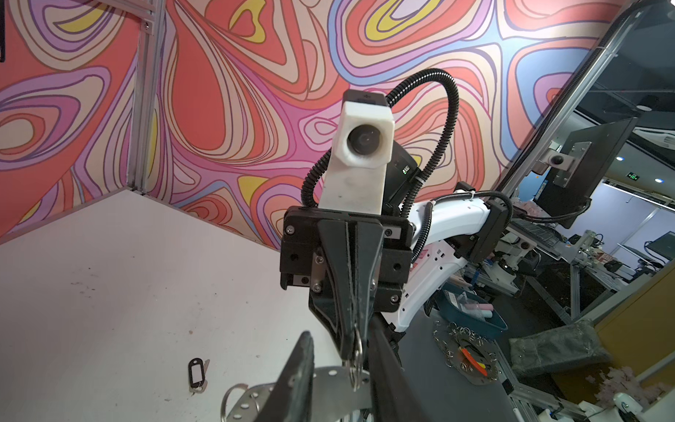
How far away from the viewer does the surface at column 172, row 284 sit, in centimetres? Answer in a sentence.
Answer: The z-distance from the camera to the surface at column 172, row 284 is 55.2 centimetres.
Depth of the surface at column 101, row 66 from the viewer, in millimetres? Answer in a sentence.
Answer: Relative to the camera, the surface at column 101, row 66 sits at a depth of 555 millimetres.
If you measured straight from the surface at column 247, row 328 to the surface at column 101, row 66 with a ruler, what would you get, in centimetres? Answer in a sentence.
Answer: The surface at column 247, row 328 and the surface at column 101, row 66 sit about 63.9 centimetres from each other.
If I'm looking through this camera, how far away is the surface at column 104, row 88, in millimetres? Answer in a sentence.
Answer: From the lens, the surface at column 104, row 88 is about 581 millimetres away.
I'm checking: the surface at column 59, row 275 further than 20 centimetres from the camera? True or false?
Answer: True.
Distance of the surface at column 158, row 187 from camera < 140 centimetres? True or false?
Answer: True.
